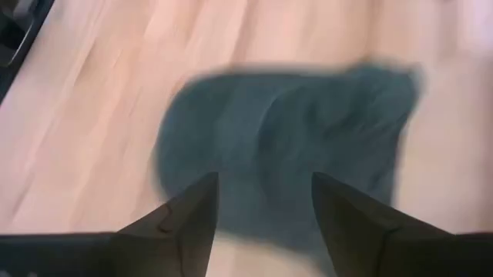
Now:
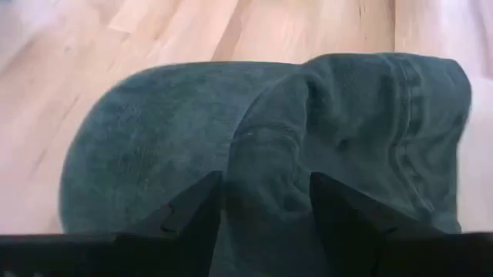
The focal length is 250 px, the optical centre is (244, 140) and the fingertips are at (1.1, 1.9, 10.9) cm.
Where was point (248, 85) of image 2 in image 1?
[263, 93]
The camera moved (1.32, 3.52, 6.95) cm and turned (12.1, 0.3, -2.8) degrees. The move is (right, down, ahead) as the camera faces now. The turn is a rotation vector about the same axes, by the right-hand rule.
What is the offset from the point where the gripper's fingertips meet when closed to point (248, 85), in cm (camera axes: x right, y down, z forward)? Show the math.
Match in image 1: (263, 93)
Lens distortion: small
Corrected for the turn = (263, 93) rotated by (-12.1, -0.3, 2.8) degrees = (262, 147)
Disparity in y = 147 - 85 = 62 px
Pixels from centre = 147 - 140 = 7 px
Depth = (focal length · move down - pixels from centre · move ahead) / disparity = (250 · 3.52 - 7 · 6.95) / 62 = (880 - 48.65) / 62 = 831.35 / 62 = 13.4 cm
Right of the camera = (x - centre x) · depth / focal length = (248 - 244) · 13.4 / 250 = 0.2 cm
Down from the camera = (y - centre y) · depth / focal length = (85 - 140) · 13.4 / 250 = -2.9 cm
From the fingertips = (right, down, depth) - fingertips = (0.2, -2.9, 13.4) - (1.1, 1.9, 10.9) = (-0.9, -4.8, 2.5) cm
Between the fingers? no
